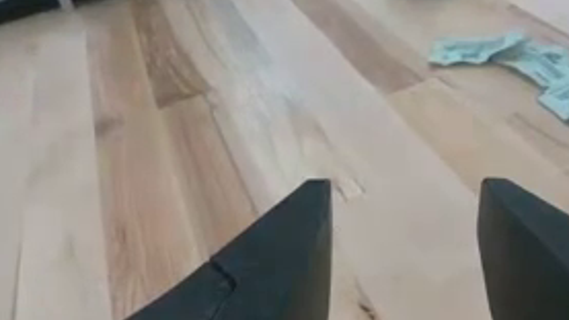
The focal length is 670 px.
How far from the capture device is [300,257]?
0.256ft

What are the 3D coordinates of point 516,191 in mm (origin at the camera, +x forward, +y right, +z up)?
(98, 35, -5)

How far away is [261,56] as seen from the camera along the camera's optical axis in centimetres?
49.7

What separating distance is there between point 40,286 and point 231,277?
11.82 inches

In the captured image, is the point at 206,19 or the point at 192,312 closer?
the point at 192,312

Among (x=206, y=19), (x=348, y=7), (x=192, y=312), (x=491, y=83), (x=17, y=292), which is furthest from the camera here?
(x=206, y=19)

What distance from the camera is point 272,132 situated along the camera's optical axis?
1.340 ft

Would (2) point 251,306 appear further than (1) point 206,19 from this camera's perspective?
No

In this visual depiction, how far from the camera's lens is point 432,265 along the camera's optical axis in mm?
290

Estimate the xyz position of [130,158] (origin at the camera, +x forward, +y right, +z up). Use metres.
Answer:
(0.422, -0.094, 0.002)

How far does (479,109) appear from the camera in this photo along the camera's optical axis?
372 millimetres

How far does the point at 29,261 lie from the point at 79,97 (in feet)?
0.582

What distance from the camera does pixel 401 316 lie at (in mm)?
273

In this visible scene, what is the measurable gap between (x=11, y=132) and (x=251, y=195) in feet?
0.723

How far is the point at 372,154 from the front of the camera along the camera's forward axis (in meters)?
0.364

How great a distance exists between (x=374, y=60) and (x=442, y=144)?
11.4 cm

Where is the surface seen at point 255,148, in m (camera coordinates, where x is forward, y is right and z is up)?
(0.398, -0.016, 0.007)

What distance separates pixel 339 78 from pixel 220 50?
0.401ft

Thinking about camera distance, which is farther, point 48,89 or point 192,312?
point 48,89

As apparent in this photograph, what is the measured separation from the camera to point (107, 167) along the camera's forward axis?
1.386 ft

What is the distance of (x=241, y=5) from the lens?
23.09 inches

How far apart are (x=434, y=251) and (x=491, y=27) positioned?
0.216m

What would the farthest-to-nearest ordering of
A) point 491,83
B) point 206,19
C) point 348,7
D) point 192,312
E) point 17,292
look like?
point 206,19, point 348,7, point 491,83, point 17,292, point 192,312
